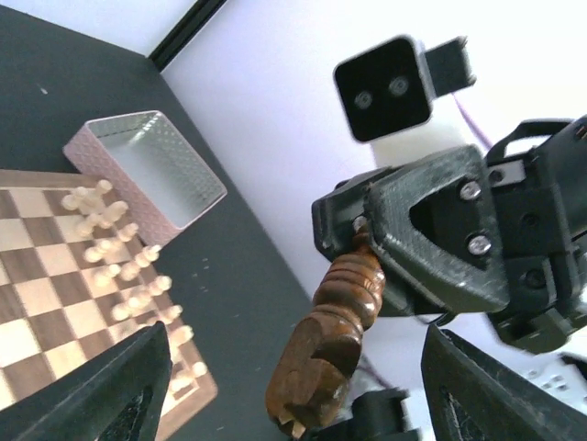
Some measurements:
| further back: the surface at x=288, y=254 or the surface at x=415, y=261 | The surface at x=288, y=254 |
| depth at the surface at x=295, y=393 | 7.8 cm |
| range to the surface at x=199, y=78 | 79.5 cm |
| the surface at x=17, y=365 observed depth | 26.0 cm |
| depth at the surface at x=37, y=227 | 32.9 cm |
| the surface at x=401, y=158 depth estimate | 18.8 cm |
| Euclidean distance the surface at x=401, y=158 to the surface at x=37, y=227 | 32.9 cm |
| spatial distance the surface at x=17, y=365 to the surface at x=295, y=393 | 28.1 cm |
